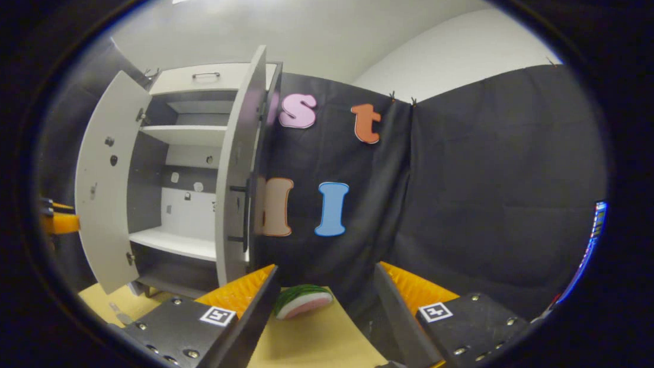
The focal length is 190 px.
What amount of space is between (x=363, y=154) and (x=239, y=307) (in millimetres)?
1034

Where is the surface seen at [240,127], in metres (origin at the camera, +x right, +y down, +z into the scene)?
(-0.159, -0.119, 0.308)

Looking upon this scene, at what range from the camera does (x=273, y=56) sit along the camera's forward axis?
188.7 cm

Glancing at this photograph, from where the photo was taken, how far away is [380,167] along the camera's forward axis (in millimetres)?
1071

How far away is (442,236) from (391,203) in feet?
1.26

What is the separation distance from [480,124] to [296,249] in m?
1.20

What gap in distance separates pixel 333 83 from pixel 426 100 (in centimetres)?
63.3

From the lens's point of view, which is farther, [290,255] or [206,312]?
[290,255]

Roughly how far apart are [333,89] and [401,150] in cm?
59.7

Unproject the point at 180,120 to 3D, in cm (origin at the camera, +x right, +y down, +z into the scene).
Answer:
(-71.8, -36.2, 68.3)

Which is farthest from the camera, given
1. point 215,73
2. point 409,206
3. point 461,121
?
point 409,206

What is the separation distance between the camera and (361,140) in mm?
1033

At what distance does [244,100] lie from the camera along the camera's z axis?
0.30 metres

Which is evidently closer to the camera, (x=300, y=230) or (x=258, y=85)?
(x=258, y=85)

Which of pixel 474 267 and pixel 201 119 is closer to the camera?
pixel 474 267

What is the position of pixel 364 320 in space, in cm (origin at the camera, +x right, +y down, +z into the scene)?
(27.5, 111.8, 102.4)

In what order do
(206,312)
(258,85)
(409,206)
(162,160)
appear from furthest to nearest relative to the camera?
(409,206)
(162,160)
(258,85)
(206,312)

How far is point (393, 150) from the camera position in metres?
1.09

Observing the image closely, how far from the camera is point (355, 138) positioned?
1025 mm

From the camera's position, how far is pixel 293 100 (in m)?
0.93

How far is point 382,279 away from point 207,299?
121 mm

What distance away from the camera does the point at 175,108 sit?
1.959 ft

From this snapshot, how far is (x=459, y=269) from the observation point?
0.65 metres
